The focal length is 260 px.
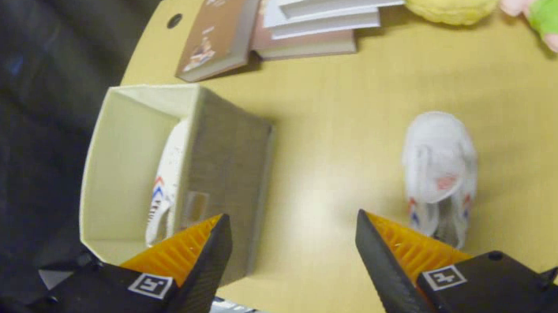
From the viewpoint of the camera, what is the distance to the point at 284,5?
0.277m

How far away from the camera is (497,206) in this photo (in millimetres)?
223

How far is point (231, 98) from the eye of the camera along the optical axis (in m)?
0.419

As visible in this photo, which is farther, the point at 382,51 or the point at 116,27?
the point at 116,27

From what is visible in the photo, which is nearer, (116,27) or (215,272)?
(215,272)

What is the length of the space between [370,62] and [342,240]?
0.285 m

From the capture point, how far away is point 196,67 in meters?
0.386

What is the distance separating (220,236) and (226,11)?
0.424m

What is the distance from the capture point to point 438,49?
295 millimetres

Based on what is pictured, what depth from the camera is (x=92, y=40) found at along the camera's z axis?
619mm

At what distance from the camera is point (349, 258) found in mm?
291

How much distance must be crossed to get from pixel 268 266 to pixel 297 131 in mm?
222

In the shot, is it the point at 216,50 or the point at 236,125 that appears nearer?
the point at 236,125

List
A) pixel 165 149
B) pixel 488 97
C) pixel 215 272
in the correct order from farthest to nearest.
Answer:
pixel 165 149 → pixel 488 97 → pixel 215 272

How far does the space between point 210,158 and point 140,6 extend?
885 mm

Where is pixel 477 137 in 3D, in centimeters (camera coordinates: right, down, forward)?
(24.6, -1.6, 25.3)

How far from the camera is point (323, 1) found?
265 mm

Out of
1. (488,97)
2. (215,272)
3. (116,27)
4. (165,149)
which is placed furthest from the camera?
(116,27)

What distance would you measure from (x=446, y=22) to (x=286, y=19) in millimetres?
242

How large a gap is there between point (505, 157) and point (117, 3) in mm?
1119

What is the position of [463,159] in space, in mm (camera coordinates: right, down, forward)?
(182, 11, 211)

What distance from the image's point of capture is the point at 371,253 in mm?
115

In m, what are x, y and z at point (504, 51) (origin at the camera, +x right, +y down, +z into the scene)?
(0.340, -0.163, 0.244)
